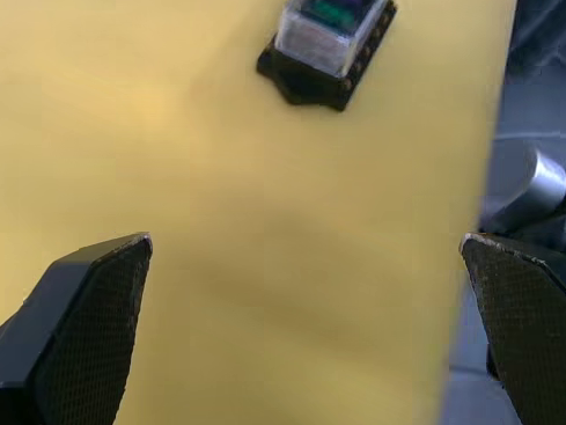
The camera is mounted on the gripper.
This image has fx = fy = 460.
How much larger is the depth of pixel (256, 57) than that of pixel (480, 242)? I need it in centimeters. 12.2 cm
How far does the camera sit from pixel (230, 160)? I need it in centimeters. 19.6 cm
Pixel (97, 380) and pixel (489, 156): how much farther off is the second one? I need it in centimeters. 18.2 cm
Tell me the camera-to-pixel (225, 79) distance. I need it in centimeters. 21.6 cm
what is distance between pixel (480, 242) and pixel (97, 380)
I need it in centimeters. 8.2 cm
